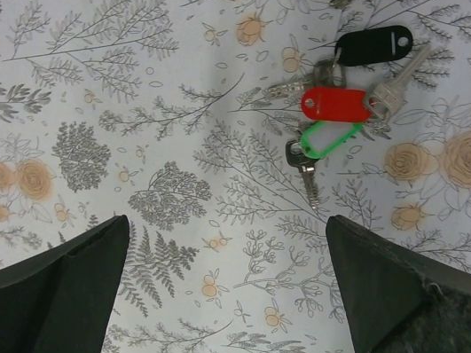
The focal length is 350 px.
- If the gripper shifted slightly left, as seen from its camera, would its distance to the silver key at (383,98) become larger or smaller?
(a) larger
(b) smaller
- a
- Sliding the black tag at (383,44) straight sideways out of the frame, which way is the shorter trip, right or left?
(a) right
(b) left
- a
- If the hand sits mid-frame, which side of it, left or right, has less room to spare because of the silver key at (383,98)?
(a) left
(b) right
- b
